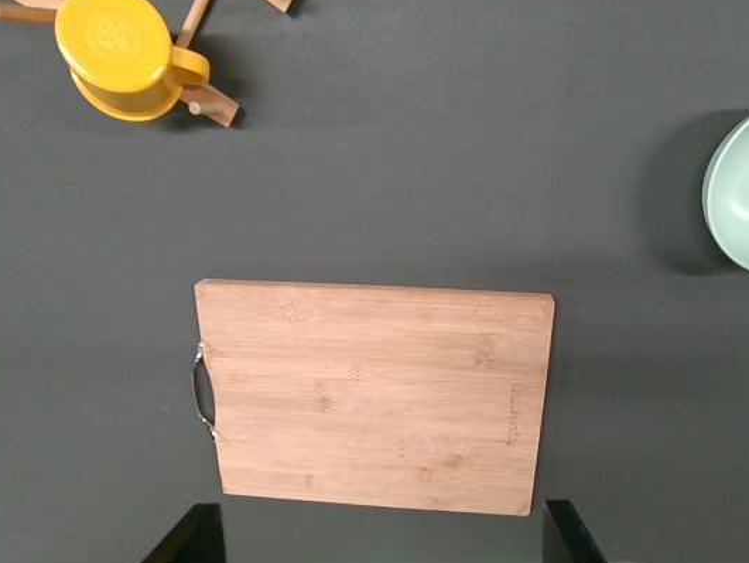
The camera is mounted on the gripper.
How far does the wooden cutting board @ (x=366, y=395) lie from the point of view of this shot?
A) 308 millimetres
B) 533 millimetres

B

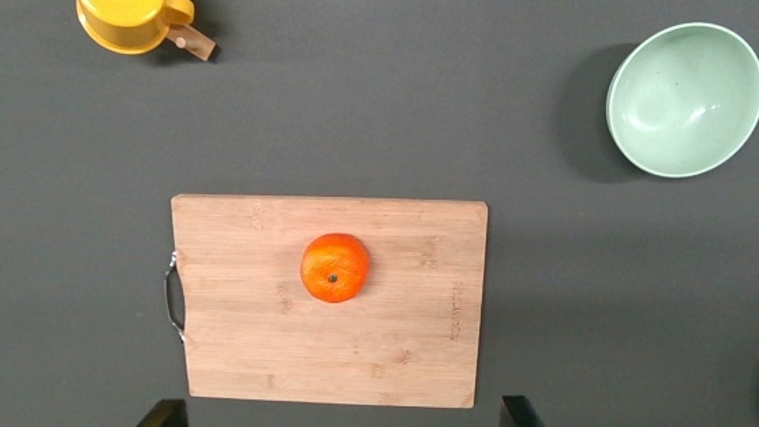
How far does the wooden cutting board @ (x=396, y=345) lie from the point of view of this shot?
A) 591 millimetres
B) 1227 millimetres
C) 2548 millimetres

A

